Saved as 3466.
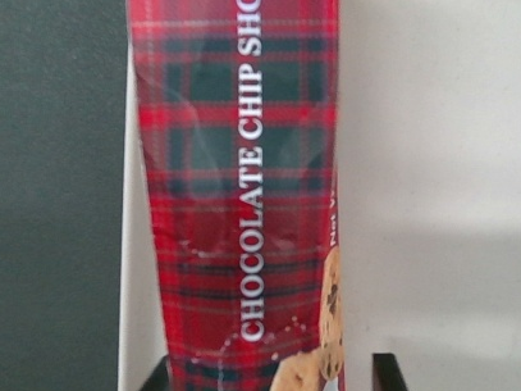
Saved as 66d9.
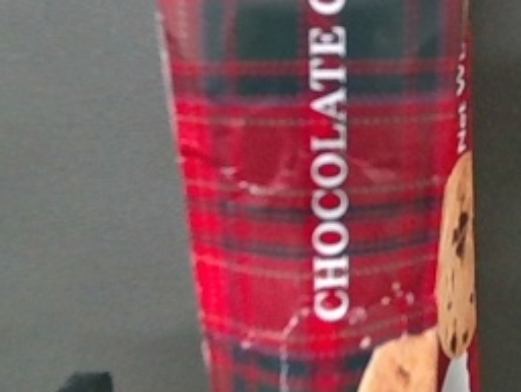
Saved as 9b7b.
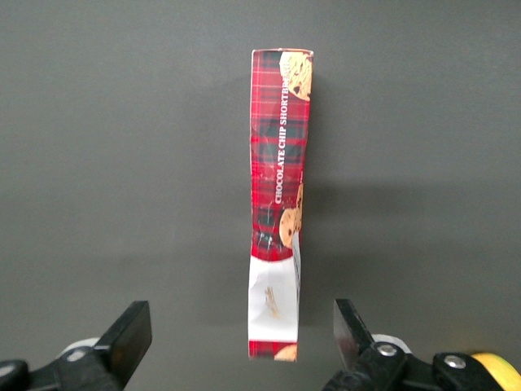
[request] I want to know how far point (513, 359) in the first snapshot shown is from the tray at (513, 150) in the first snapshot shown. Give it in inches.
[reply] 3.3 inches
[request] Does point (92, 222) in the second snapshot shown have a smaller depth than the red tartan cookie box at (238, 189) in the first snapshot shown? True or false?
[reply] False
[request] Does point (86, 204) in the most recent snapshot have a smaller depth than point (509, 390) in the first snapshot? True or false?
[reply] False
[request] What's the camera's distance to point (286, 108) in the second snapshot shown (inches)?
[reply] 3.7 inches
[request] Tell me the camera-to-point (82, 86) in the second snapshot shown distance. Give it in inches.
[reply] 7.5 inches
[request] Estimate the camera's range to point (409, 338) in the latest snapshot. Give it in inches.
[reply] 13.1 inches
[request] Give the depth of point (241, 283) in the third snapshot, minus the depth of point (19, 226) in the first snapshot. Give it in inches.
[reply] 5.5 inches
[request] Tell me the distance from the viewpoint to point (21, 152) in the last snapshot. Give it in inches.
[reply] 12.4 inches
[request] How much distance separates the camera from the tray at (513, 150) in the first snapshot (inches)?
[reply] 7.1 inches
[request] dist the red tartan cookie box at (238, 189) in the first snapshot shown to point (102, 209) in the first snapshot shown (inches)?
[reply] 4.4 inches
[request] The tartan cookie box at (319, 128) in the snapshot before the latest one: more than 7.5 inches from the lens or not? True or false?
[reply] False
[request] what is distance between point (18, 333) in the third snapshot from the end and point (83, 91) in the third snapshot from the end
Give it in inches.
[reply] 3.7 inches
